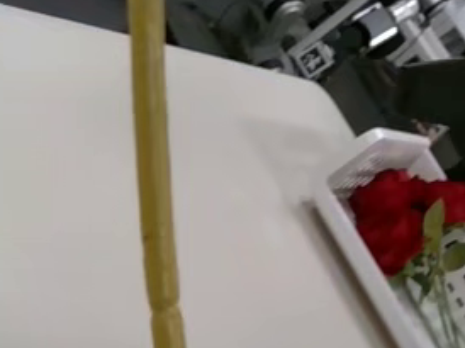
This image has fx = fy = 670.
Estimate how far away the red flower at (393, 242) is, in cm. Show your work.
Actual size: about 6.7 cm
Opposite edges: (389, 216), (399, 270)
Size in the image = sqrt((399 - 389)^2 + (270 - 216)^2) = 55 px
Distance from the camera = focal length * actual size / size in the image = 670 * 6.7 / 55 = 81.6 cm
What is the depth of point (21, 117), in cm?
49.6
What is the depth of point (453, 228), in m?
0.93
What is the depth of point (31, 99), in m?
0.52
